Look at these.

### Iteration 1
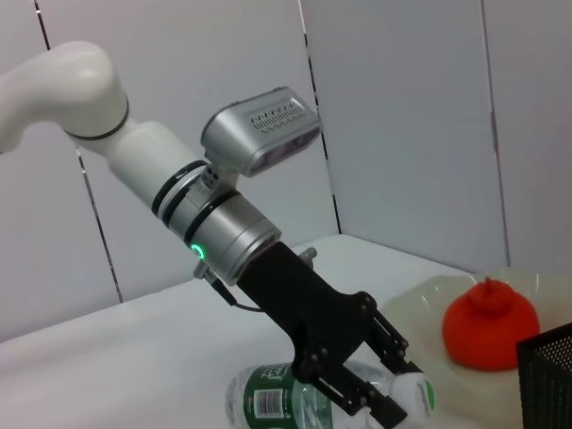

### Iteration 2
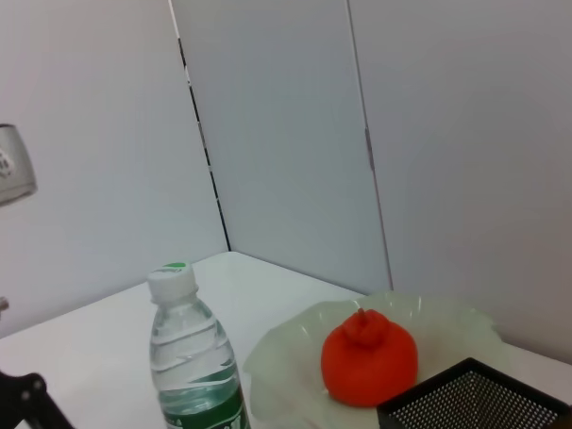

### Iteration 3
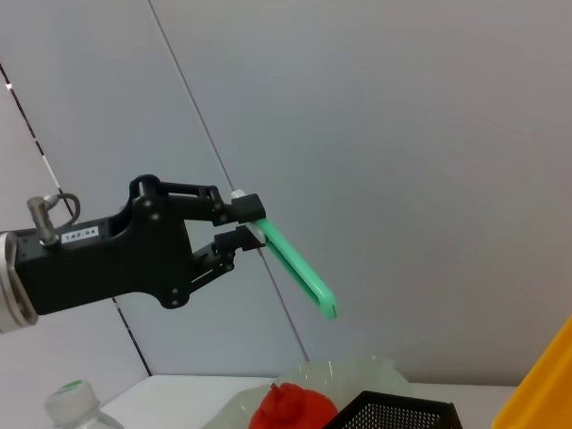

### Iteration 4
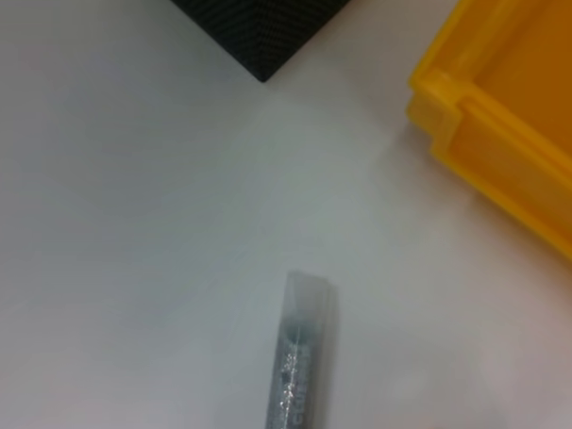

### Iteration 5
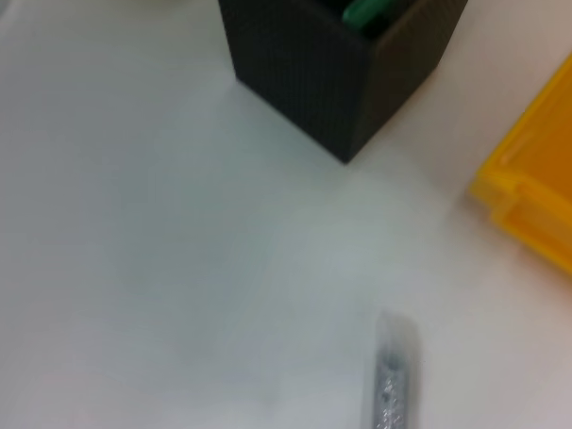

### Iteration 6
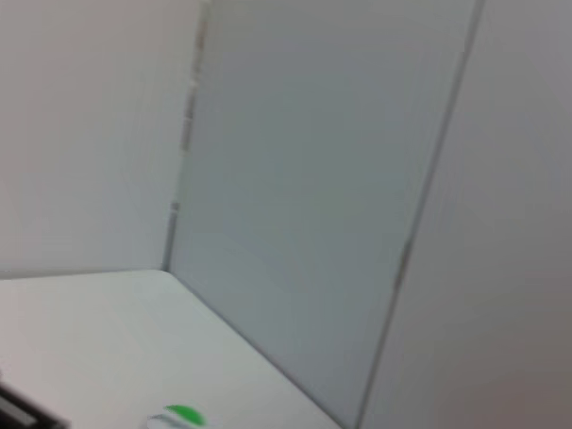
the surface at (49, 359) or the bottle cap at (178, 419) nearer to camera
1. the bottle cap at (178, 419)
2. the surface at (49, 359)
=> 1.
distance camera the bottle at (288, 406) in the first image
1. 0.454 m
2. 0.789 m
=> 1.
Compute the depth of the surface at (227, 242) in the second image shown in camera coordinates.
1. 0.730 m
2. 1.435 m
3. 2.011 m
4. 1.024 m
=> 4.
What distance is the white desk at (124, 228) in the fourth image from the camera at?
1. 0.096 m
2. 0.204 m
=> 2.
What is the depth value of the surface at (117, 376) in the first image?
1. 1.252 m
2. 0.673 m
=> 2.
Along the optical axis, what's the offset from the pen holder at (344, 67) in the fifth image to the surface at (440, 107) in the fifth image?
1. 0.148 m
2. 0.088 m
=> 2.
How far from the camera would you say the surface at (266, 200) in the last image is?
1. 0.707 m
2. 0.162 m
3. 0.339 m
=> 1.
